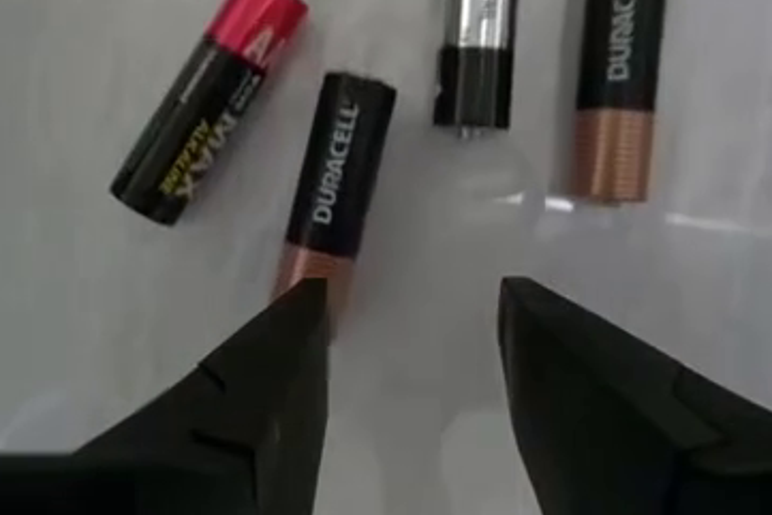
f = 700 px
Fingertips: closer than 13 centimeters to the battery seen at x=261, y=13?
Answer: Yes
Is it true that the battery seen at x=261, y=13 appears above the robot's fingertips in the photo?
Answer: Yes
